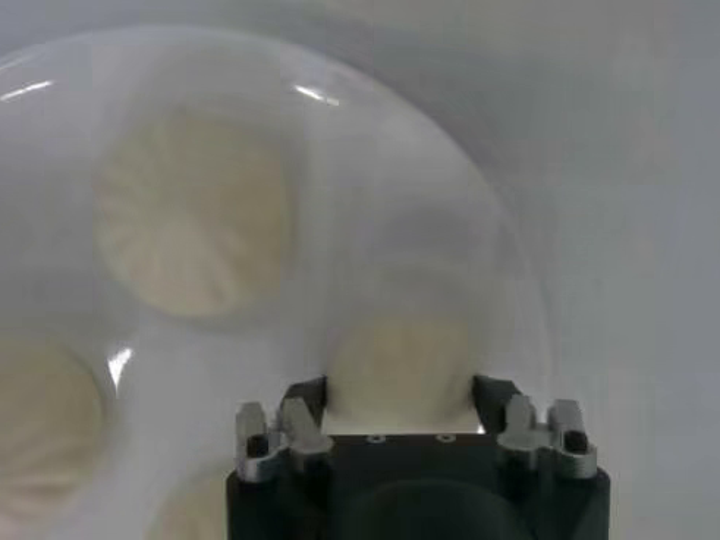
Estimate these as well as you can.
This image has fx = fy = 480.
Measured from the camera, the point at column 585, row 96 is 25.4 centimetres away.
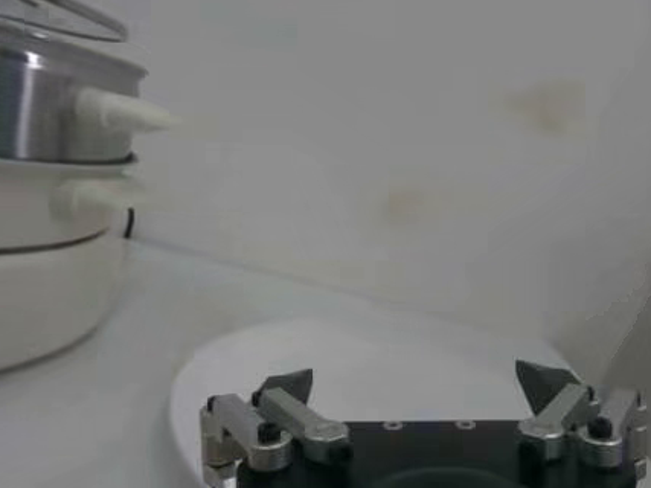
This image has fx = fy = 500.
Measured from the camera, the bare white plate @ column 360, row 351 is 49.7 centimetres away.
